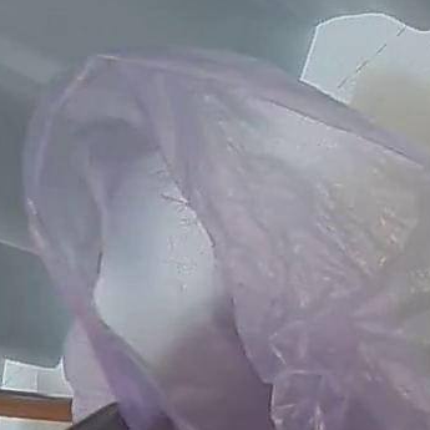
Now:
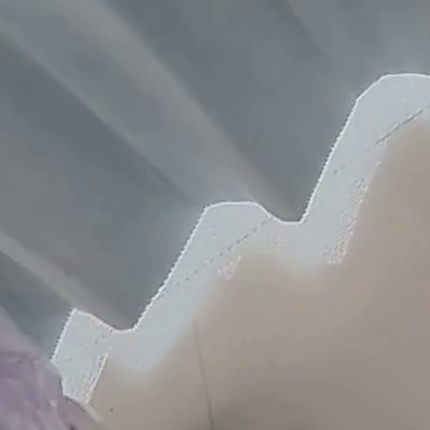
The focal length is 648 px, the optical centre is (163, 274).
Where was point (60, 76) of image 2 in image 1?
out of view
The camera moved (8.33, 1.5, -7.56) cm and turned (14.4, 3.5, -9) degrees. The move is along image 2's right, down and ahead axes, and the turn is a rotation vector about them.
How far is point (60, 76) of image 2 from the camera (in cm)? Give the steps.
In image 1: out of view, so can't triangulate
Depth ≈ 57.1 cm
